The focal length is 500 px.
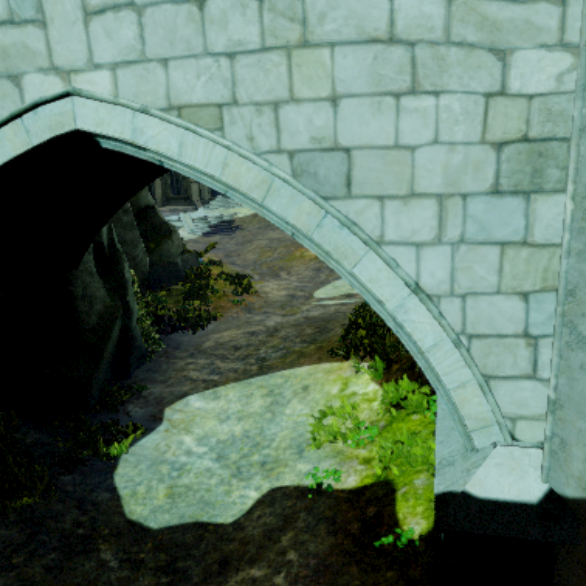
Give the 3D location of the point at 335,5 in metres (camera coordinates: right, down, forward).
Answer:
(0.37, -2.37, 4.15)

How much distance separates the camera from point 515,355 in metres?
4.45

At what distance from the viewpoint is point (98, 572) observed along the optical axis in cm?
655

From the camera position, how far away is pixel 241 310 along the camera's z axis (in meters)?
17.6

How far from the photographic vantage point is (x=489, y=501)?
4.31m

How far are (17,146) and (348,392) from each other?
264 inches

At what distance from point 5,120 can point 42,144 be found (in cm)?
39

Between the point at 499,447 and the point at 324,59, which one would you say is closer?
the point at 324,59

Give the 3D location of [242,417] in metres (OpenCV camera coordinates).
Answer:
(-0.96, 2.48, 9.87)

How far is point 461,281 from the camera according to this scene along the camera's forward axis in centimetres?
442

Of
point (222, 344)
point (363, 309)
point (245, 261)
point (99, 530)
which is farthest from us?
point (245, 261)

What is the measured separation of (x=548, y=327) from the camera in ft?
14.1

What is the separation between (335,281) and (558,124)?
16567 millimetres

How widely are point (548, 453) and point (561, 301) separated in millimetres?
1402

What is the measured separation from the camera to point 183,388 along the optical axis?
11.4m

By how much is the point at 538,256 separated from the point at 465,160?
1.05m

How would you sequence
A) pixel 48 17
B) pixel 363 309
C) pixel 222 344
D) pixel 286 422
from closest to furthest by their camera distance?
pixel 48 17 < pixel 286 422 < pixel 222 344 < pixel 363 309

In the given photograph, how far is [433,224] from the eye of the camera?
14.3 feet

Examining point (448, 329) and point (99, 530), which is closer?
point (448, 329)

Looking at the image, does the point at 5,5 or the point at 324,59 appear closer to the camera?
the point at 324,59

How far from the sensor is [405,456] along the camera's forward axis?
7.19m

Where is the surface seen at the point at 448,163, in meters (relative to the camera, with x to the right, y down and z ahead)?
(1.35, -1.11, 4.20)

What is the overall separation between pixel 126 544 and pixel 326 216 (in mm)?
5528
